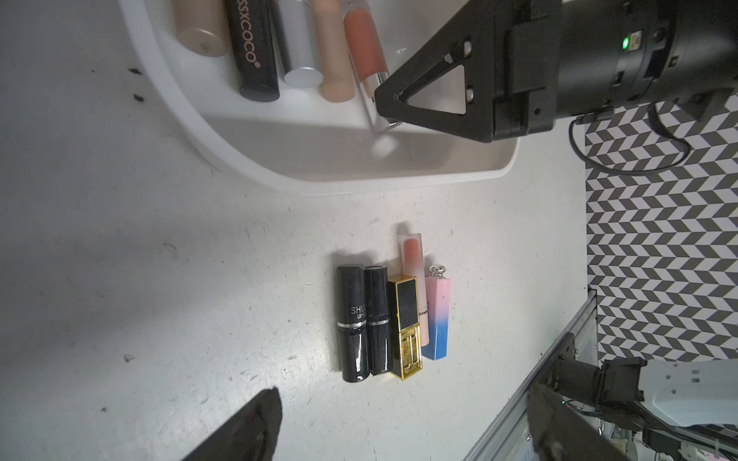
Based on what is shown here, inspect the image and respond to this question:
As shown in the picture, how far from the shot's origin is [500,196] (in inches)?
13.74

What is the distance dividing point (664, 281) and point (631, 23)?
27.57 inches

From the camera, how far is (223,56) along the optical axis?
14.2cm

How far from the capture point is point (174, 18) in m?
0.12

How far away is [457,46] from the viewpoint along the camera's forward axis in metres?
0.15

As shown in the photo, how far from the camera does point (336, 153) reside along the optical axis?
19.0 cm

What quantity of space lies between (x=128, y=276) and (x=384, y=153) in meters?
0.18

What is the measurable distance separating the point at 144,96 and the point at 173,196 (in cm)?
4.5

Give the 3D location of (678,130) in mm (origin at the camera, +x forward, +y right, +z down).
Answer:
(517, 574, -225)

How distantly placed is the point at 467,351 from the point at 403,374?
0.13 m

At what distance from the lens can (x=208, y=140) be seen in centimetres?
8.6

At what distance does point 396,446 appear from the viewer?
0.24 meters

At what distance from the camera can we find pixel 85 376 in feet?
0.38

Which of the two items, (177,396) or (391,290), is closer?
(177,396)

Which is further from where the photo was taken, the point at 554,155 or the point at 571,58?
the point at 554,155

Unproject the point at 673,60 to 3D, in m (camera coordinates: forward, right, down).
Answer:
(0.127, 0.138, -0.087)

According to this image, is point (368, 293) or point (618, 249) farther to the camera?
point (618, 249)

